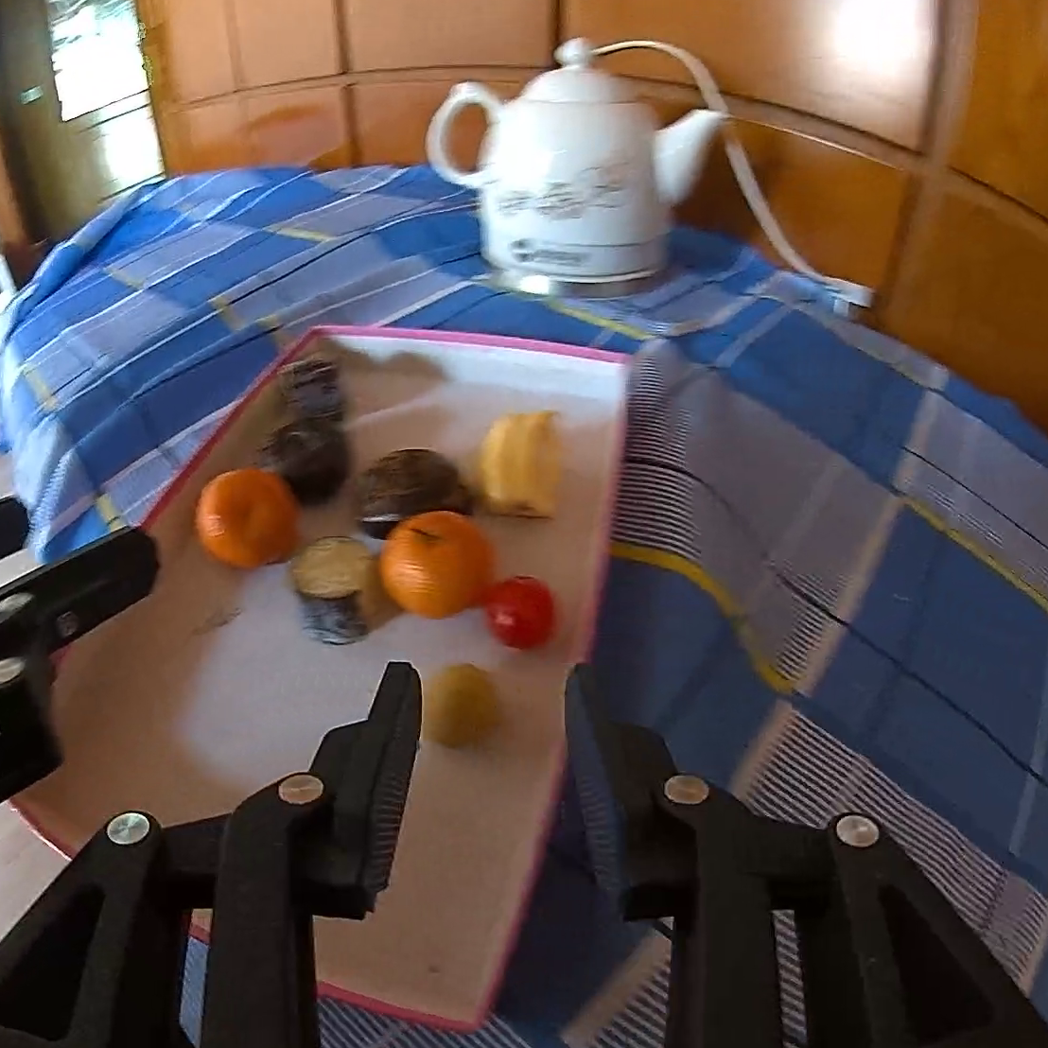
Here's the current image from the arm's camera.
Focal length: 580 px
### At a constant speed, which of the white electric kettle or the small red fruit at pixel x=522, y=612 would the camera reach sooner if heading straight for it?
the small red fruit

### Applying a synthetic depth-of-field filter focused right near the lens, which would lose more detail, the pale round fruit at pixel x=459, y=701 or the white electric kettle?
the white electric kettle

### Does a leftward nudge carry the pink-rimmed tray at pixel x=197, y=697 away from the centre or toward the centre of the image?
away from the centre

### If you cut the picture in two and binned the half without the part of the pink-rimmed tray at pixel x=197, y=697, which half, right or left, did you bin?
right

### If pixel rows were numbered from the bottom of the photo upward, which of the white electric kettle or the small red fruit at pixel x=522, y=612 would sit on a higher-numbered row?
the white electric kettle

